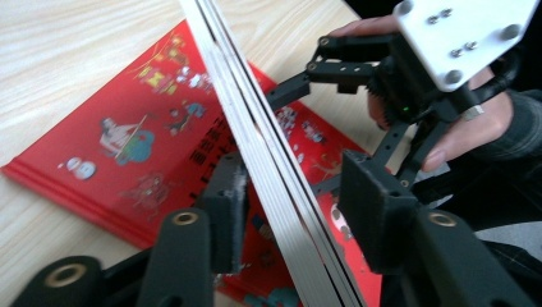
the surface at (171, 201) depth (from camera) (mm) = 164
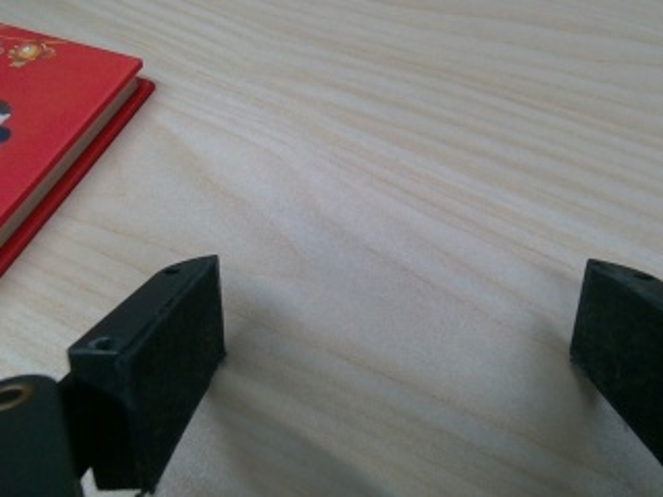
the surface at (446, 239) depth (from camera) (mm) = 115
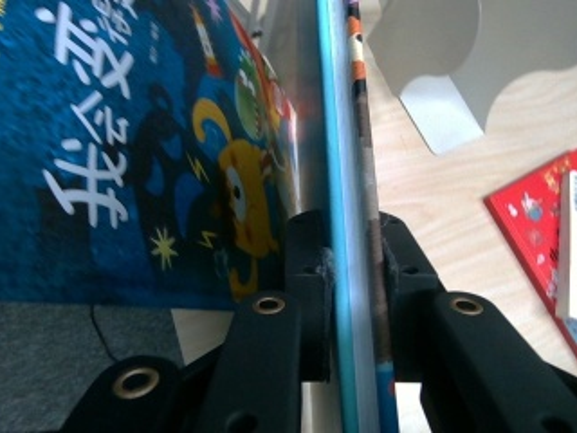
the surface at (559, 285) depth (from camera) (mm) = 398
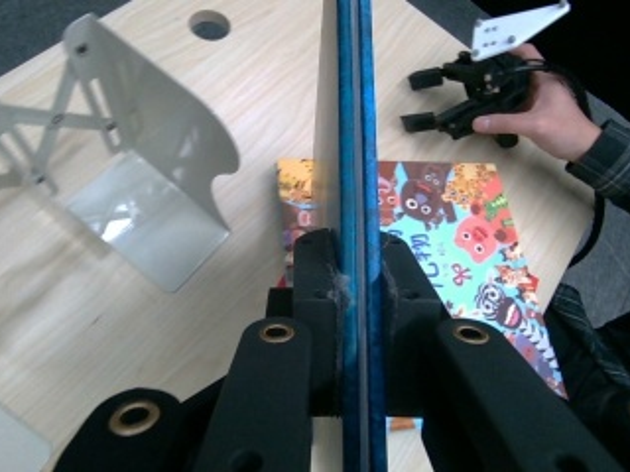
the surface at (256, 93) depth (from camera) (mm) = 495
